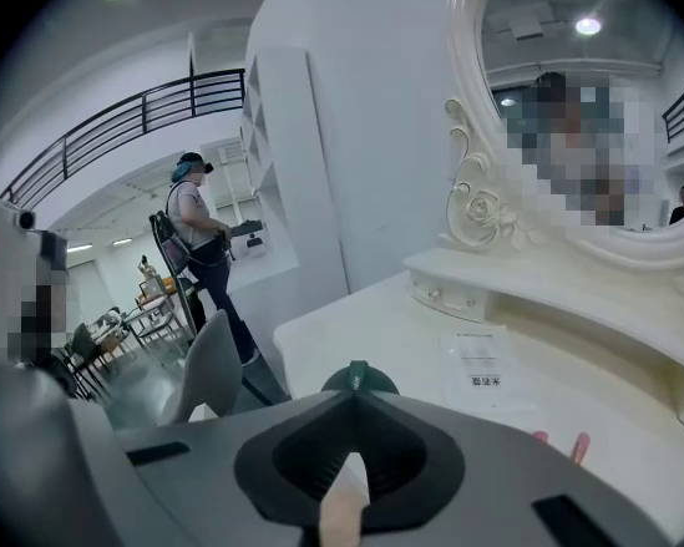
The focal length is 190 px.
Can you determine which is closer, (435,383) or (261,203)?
(435,383)

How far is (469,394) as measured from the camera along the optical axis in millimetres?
168

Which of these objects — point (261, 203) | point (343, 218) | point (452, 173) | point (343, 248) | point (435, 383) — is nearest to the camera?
point (435, 383)

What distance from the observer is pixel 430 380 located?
0.204 metres

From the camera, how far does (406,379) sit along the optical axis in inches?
8.51

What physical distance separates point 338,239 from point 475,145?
0.781 metres

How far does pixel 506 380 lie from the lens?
16.4 cm

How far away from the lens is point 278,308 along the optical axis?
3.036 feet

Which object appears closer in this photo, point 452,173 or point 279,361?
point 452,173

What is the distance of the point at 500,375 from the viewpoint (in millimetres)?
174

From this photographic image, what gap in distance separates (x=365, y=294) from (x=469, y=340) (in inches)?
10.82

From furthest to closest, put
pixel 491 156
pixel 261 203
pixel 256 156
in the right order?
pixel 261 203, pixel 256 156, pixel 491 156

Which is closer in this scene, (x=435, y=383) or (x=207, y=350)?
(x=435, y=383)

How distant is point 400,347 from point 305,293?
76.3 centimetres

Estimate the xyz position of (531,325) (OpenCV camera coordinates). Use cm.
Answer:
(33.4, 8.3, 23.1)

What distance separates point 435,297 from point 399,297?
0.112m

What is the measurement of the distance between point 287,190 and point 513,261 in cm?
88.1

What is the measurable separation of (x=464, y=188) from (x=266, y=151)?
1056mm

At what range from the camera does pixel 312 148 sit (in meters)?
0.845

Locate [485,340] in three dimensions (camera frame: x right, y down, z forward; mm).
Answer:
(227, 102, 238)

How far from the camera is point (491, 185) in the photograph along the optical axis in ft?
0.918

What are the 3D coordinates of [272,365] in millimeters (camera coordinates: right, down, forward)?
(-401, 508, 956)

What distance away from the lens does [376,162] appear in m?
0.606
